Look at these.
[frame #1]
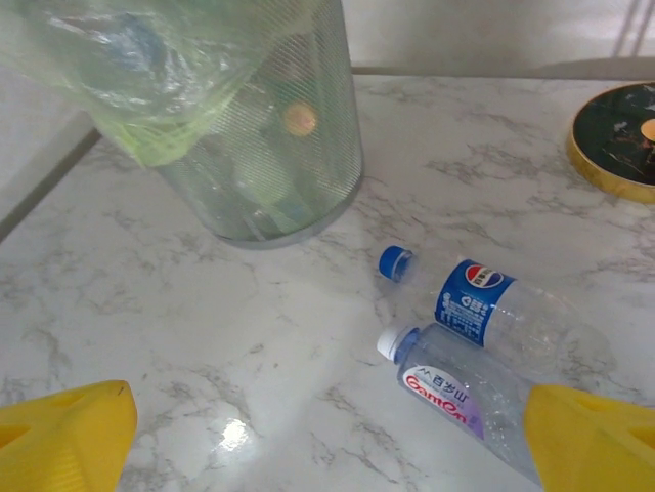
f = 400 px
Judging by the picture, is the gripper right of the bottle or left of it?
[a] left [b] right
a

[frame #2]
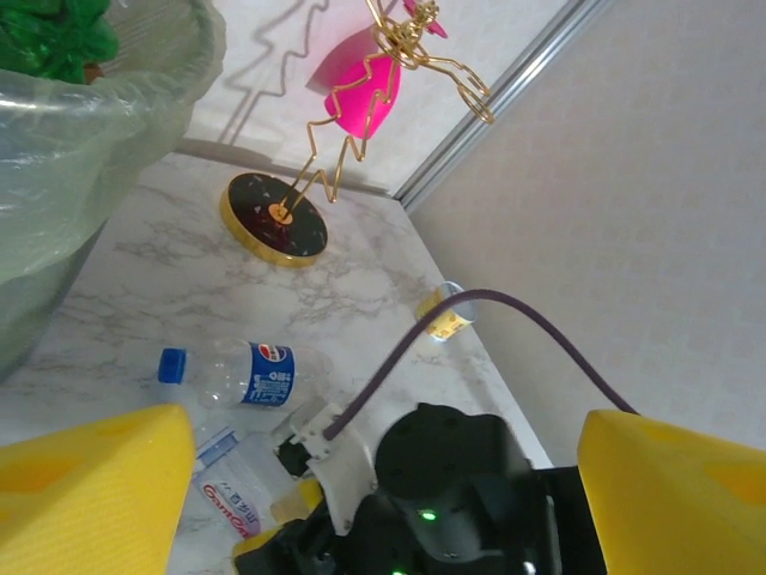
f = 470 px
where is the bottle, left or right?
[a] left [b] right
a

